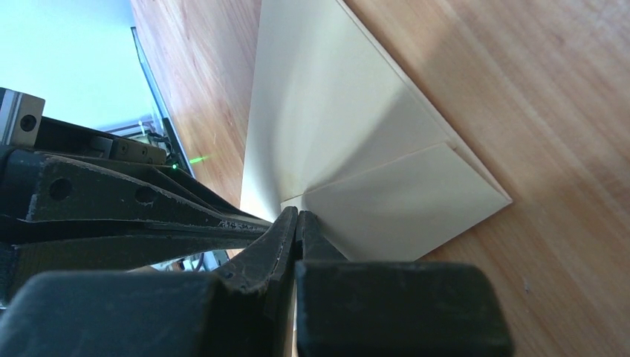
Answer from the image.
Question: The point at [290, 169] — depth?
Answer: Around 153 mm

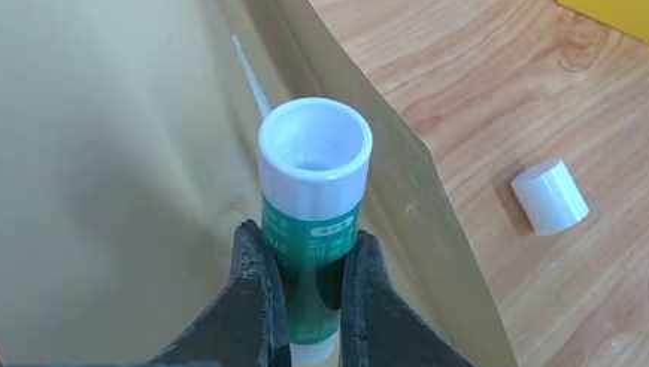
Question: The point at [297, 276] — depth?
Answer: Around 111 mm

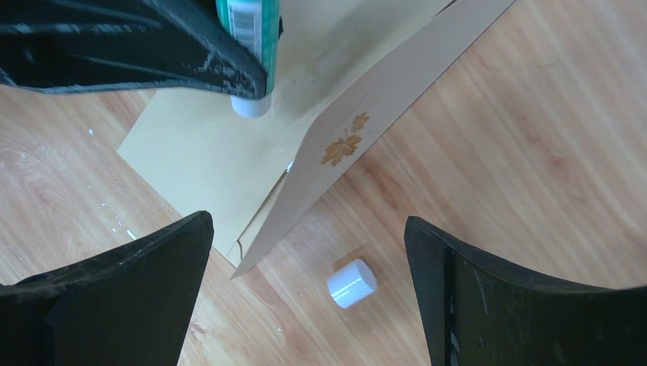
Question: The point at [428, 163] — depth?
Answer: Around 171 mm

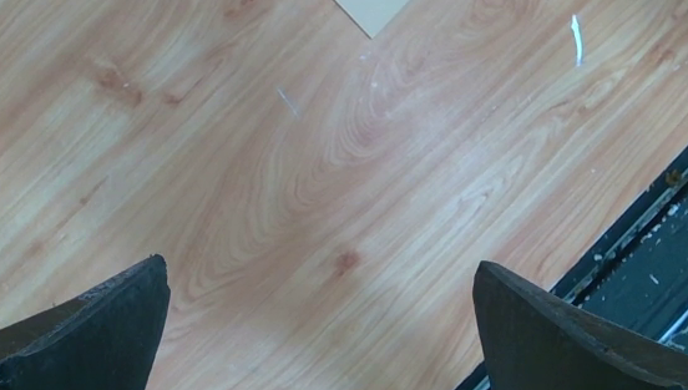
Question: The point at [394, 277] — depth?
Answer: Around 344 mm

